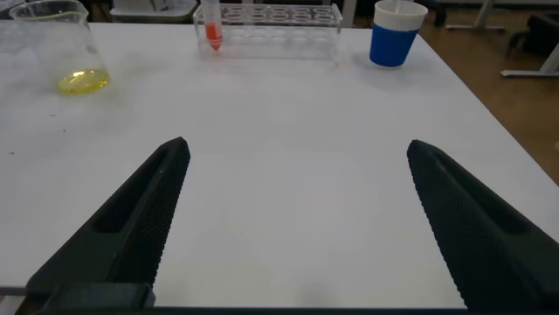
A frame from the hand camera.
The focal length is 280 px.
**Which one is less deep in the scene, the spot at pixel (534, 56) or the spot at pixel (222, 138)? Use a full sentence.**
Out of the spot at pixel (534, 56) and the spot at pixel (222, 138), closest to the camera is the spot at pixel (222, 138).

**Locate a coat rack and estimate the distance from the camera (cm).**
I can't spot any coat rack.

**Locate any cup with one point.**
(395, 32)

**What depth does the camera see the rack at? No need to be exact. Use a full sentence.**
The distance between the camera and the rack comes out to 48 centimeters.

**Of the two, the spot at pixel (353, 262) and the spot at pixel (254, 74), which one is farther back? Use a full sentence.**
As for the spot at pixel (353, 262) and the spot at pixel (254, 74), the farther away is the spot at pixel (254, 74).

